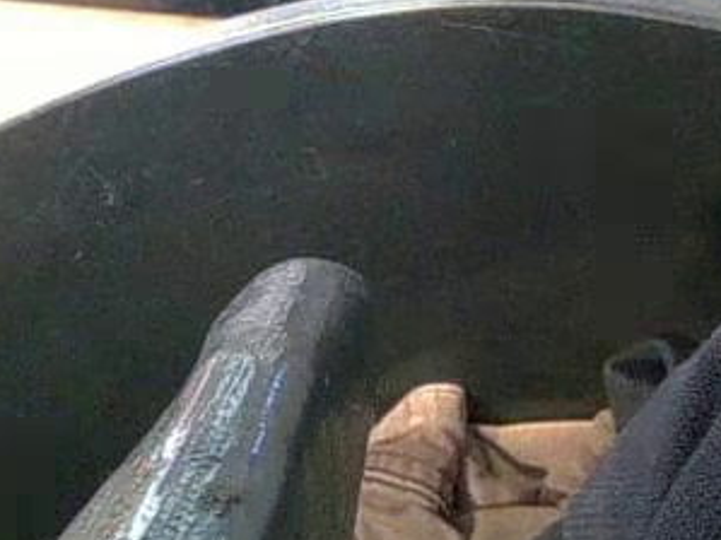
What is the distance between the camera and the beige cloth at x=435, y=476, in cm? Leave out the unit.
27.5
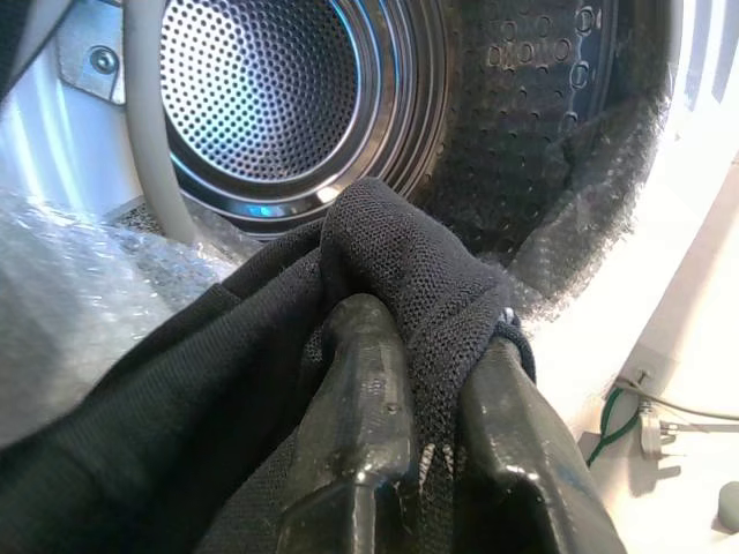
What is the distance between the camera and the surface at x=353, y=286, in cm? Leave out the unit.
9.0
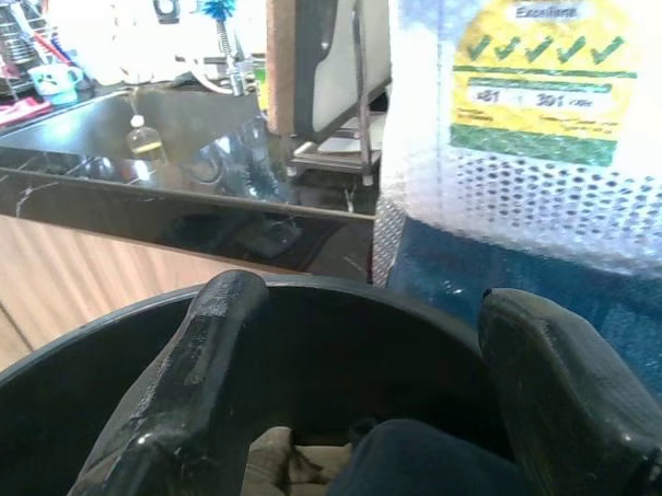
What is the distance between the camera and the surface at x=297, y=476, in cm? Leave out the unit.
30.3
